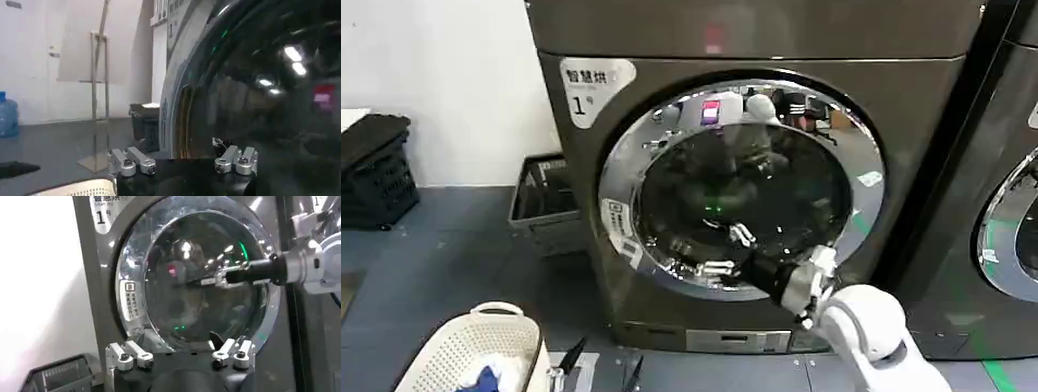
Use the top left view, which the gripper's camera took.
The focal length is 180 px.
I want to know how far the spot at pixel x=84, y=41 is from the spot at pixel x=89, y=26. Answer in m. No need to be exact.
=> 0.09 m or so.
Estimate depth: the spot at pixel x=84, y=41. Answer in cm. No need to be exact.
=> 104 cm or so.
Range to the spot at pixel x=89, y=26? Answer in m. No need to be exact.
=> Its depth is about 1.04 m.
